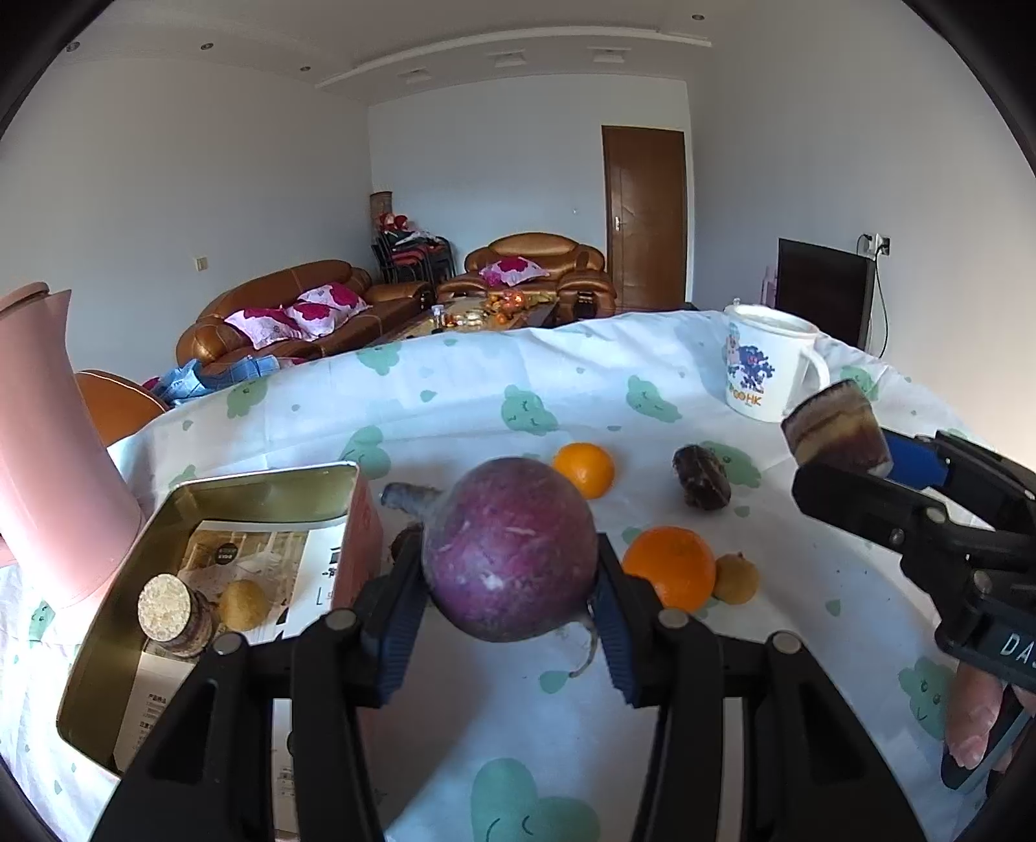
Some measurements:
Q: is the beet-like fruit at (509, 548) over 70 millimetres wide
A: No
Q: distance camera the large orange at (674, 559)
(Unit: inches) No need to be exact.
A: Around 6 inches.
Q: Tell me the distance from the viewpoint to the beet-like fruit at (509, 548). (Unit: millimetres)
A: Somewhere near 82 millimetres.
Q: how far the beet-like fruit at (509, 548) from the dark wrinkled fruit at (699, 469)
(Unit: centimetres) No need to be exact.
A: I'd say 18 centimetres.
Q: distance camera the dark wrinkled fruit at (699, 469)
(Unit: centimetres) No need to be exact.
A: Estimated at 22 centimetres.
